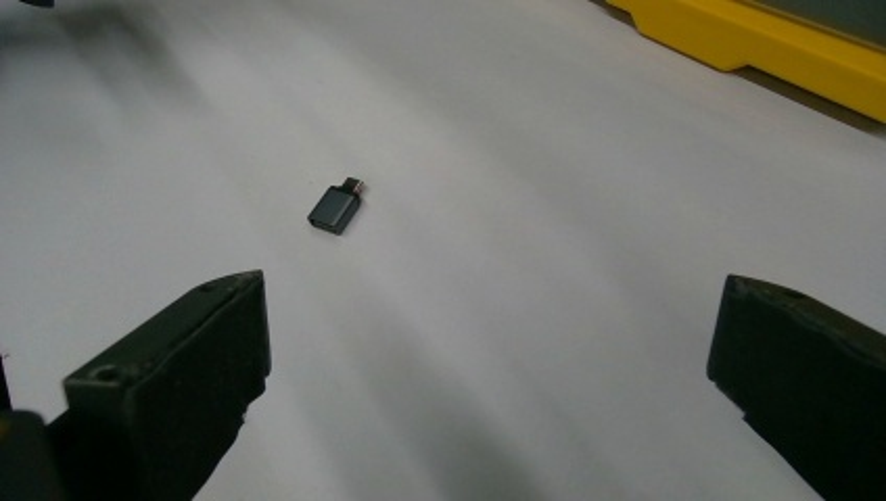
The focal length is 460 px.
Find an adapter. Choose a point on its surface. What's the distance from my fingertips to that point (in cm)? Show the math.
Where the fingertips would meet: at (478, 276), depth ≈ 11.2 cm
Adapter: at (337, 207), depth ≈ 18.5 cm
Ahead = object depth − fingertip depth = 18.5 − 11.2 = 7.3 cm
Right of the fingertips ≈ -5.1 cm
Down from the fingertips ≈ -2.4 cm
Total distance = √(ahead² + right² + down²) = √(7.3² + (-5.1)² + (-2.4)²) = 9.2 cm
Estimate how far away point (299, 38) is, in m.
0.269
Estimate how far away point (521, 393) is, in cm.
14.5
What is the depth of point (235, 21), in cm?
28.7
